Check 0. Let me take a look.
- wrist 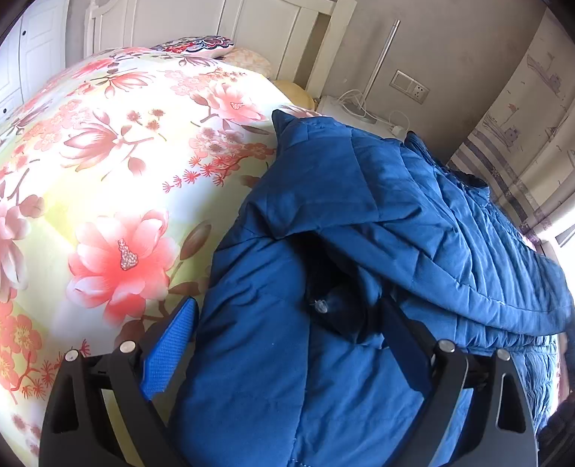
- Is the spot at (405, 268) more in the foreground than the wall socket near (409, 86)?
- Yes.
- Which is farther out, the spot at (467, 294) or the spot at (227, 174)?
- The spot at (227, 174).
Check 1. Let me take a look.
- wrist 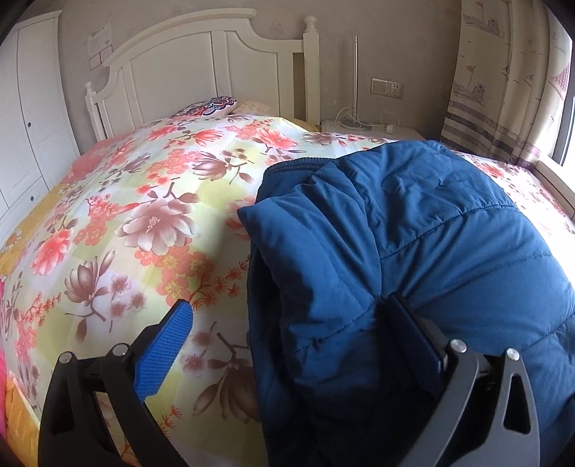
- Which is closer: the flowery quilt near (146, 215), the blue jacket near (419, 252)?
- The blue jacket.
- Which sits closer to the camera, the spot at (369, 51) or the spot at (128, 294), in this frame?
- The spot at (128, 294).
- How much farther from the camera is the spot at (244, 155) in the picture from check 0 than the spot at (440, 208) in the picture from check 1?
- 8.6 cm.
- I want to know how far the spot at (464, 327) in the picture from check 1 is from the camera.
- ~7.9 cm.
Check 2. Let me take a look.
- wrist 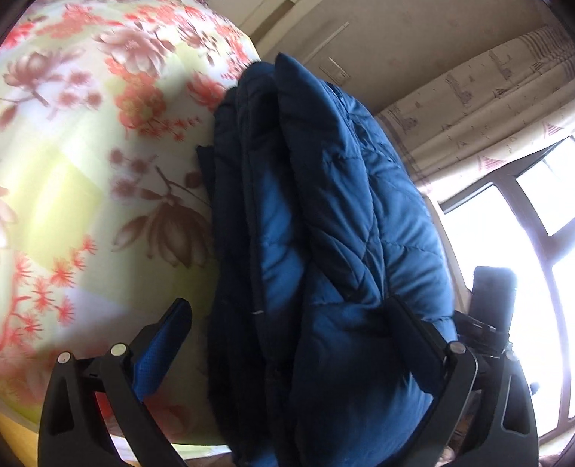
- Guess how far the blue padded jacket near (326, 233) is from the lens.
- ~9.6 cm.
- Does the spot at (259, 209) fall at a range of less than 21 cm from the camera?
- Yes.
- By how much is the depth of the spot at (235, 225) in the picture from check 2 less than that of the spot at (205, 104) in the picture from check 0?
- 8.0 cm.
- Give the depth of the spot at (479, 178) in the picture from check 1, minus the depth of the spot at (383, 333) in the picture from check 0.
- 3.9 cm.
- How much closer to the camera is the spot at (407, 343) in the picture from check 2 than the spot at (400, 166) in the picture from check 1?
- 6.9 cm.
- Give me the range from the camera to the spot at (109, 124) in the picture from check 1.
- ~111.0 cm.
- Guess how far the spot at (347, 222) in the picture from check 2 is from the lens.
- ~9.4 cm.
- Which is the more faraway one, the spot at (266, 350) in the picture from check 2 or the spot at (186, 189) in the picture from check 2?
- The spot at (186, 189) in the picture from check 2.
